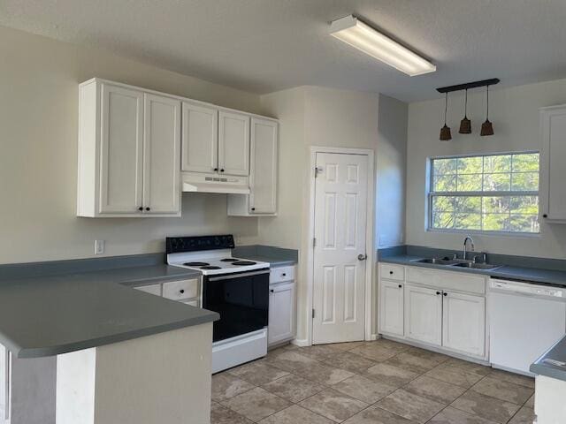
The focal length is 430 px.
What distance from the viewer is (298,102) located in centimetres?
430

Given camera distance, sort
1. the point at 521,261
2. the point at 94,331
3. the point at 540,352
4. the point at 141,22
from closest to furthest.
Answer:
the point at 94,331 → the point at 141,22 → the point at 540,352 → the point at 521,261

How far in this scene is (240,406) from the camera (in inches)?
117

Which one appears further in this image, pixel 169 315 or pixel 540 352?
pixel 540 352

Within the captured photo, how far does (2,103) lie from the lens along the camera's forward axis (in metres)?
2.90

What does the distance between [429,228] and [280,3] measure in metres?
3.21

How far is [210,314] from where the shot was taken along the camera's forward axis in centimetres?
191

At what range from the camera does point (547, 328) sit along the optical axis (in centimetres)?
339

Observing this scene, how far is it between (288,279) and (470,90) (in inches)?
103

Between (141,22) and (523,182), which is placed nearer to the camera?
(141,22)

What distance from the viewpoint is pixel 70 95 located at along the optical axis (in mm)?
3207

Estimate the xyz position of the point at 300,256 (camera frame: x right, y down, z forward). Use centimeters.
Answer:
(17, 44, 429)

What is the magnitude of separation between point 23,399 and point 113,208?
1.39m

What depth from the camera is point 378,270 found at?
4.54 m

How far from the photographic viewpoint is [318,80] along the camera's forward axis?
408cm

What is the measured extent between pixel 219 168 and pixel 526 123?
2.93 metres

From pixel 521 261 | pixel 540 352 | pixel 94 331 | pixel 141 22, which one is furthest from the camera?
pixel 521 261

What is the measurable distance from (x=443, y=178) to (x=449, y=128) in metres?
0.57

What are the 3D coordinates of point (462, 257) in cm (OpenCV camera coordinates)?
(186, 47, 449)

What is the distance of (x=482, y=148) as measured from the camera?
14.5 feet

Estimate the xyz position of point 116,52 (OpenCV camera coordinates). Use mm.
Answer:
(-1312, -1257, 3400)

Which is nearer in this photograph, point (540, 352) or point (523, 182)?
point (540, 352)

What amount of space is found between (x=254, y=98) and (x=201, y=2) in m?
2.08
